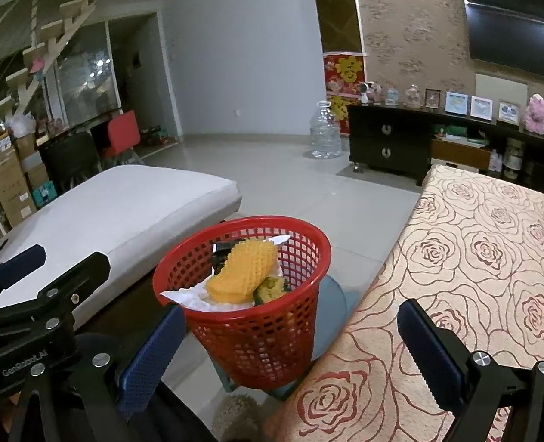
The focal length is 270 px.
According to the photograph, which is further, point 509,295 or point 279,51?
point 279,51

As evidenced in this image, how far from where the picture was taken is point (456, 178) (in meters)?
0.541

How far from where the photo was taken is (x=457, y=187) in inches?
19.84

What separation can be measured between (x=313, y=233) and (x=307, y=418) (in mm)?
215

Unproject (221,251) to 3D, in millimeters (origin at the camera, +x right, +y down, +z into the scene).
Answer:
(-61, 37, 319)

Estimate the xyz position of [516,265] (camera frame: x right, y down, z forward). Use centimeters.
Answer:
(37.5, 6.4, 27.4)

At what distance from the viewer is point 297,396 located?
0.208 m

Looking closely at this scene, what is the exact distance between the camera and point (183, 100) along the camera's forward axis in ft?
10.581

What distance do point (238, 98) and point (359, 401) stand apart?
9.369ft

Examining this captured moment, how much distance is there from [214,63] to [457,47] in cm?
239.3

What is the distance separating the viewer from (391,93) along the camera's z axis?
4.377 ft

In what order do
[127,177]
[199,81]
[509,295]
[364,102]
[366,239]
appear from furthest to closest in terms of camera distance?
[199,81]
[364,102]
[366,239]
[127,177]
[509,295]

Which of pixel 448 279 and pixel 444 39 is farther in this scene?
pixel 444 39

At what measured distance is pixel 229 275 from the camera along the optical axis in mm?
262

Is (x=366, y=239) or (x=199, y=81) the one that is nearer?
(x=366, y=239)

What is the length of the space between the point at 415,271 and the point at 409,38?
5.825ft

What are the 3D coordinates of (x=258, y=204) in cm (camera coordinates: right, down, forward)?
(-7.8, -9.1, 147.9)

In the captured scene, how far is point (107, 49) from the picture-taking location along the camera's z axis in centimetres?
242.5

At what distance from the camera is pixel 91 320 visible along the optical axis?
425 mm

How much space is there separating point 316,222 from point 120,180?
2.809 feet

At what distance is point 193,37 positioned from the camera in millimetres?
2529

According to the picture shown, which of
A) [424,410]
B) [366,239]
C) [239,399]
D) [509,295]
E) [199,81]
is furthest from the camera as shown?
[199,81]

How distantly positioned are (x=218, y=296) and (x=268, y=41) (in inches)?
96.03
